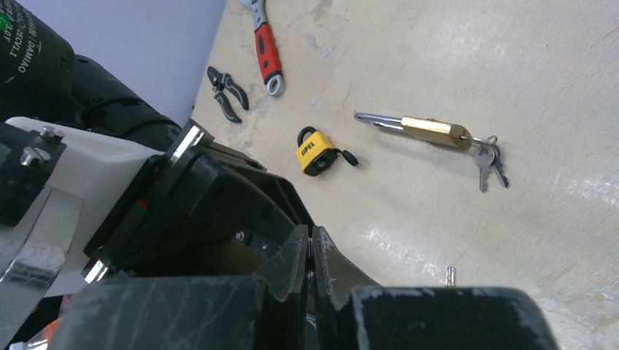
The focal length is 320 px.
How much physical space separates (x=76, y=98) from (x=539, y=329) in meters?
0.203

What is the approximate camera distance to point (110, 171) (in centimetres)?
11.4

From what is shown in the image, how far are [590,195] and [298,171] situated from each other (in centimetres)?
30.7

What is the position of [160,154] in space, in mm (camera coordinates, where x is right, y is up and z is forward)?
(-66, 11, 136)

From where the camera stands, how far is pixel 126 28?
1.950 ft

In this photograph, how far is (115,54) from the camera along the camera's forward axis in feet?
1.967

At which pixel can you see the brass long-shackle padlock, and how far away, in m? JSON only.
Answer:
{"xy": [432, 130], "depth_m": 0.260}

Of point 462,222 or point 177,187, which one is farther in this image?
point 462,222

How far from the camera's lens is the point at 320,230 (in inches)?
5.24

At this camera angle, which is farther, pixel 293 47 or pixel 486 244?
pixel 293 47

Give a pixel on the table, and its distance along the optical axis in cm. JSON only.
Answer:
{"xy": [525, 65], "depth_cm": 26.7}

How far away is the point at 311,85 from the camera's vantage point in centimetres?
43.9

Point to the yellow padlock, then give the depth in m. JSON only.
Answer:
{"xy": [315, 155], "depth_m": 0.380}

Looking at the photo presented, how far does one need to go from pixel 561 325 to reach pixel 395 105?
0.793 feet

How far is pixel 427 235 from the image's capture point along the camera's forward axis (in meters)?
0.309

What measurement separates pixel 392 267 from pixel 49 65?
1.019 ft

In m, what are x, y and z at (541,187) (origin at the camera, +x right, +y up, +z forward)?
(0.181, -0.007, 0.251)

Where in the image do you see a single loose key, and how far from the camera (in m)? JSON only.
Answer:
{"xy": [450, 275], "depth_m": 0.289}

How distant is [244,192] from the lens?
13.7 cm

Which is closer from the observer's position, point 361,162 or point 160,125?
point 160,125

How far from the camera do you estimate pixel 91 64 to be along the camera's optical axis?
186mm
